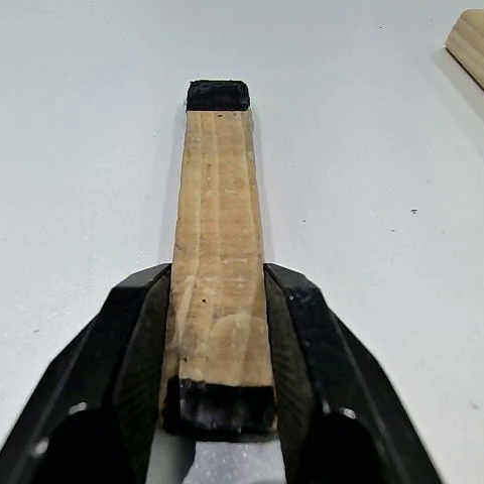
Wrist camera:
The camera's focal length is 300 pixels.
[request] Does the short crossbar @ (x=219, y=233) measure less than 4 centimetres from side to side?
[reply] Yes
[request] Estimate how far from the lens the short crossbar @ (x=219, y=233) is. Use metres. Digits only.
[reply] 0.103
